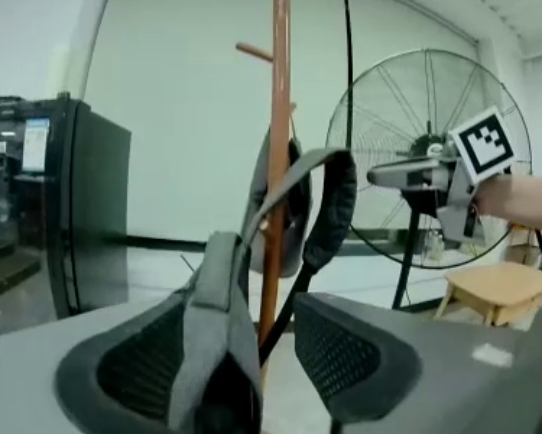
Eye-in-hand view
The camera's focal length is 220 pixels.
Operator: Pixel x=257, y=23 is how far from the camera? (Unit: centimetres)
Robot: 107.4 cm
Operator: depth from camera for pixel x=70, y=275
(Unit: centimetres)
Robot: 37.0 cm
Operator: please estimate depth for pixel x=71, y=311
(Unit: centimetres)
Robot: 38.0 cm
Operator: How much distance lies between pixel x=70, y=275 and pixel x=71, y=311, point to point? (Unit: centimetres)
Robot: 10.0 cm
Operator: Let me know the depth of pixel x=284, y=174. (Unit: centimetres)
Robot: 37.0 cm
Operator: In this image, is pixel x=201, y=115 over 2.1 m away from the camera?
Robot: No
